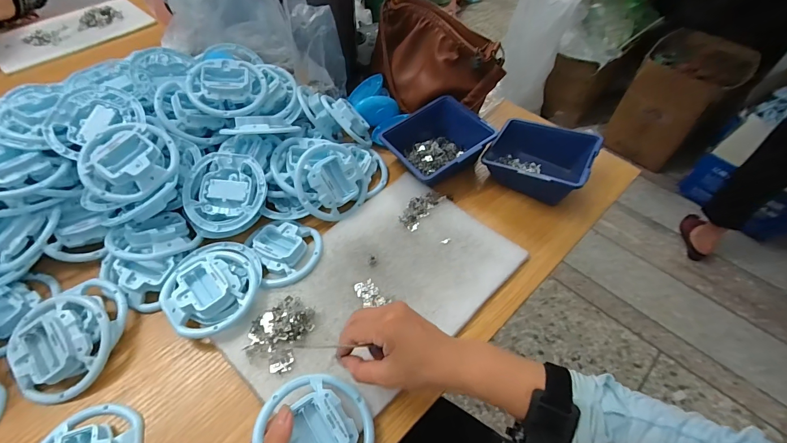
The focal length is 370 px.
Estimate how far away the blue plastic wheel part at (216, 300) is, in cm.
42.0
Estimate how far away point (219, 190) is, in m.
0.464
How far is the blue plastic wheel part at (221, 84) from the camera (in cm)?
51.8
